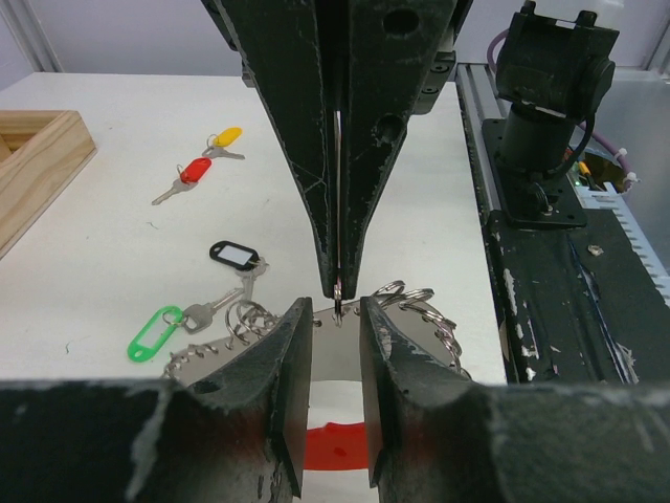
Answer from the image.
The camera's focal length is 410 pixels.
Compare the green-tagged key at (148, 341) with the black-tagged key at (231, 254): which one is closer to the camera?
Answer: The green-tagged key.
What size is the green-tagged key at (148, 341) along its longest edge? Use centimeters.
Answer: Around 4.8 cm.
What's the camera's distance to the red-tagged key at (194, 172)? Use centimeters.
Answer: Around 44.3 cm.
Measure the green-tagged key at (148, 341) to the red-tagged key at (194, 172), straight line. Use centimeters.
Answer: Around 21.5 cm.
